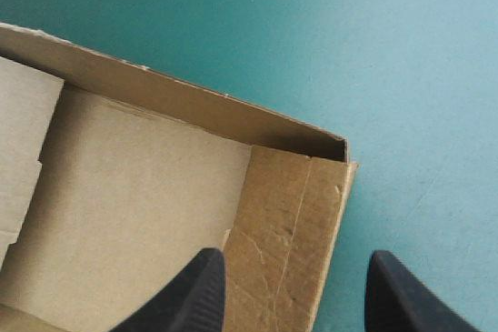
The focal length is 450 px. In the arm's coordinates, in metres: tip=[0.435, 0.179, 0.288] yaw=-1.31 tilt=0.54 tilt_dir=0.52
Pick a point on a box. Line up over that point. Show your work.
Box: at (164, 168)
Going straight down, the gripper lands at: (318, 264)
Offset right in the image: about -0.125 m
Offset up in the image: about 0.059 m
Image right, in the arm's axes = (cos(yaw), sin(yaw)) = (cos(-1.31), sin(-1.31)) = (0.258, -0.966)
Image up, in the arm's axes = (-sin(yaw), cos(yaw)) = (0.966, 0.258)
Move = offset right * image right + offset up * image up = -0.125 * (0.258, -0.966) + 0.059 * (0.966, 0.258) = (0.025, 0.136) m
Target = tip + move = (0.435, 0.179) + (0.025, 0.136) = (0.460, 0.315) m
Distance to move = sqrt(0.025^2 + 0.136^2) = 0.138 m
Already lined up (within 0.02 m)? 0.138 >= 0.02, so no
